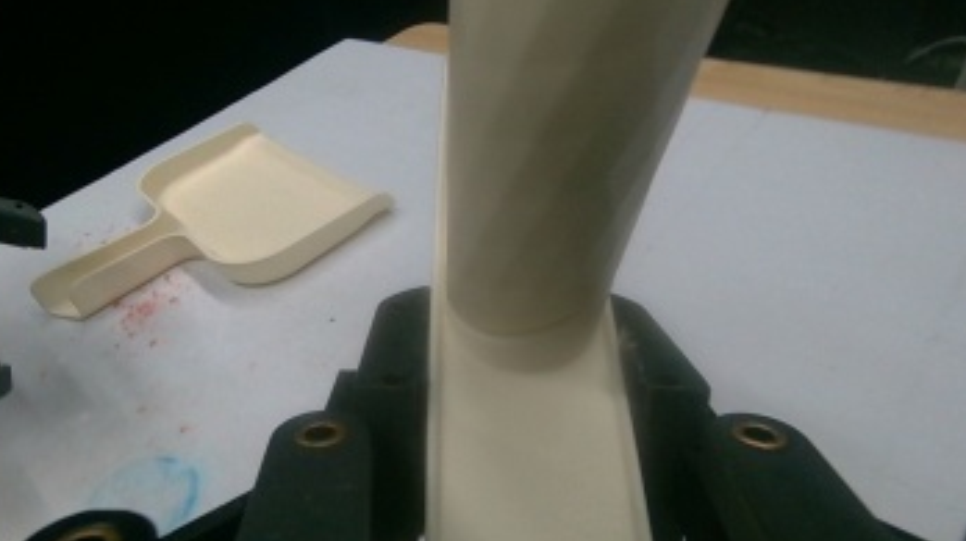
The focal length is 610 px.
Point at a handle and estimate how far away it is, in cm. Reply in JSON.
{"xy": [76, 289], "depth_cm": 32.8}
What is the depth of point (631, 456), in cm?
7.9
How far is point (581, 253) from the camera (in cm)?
8.1
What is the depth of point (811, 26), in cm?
150.6
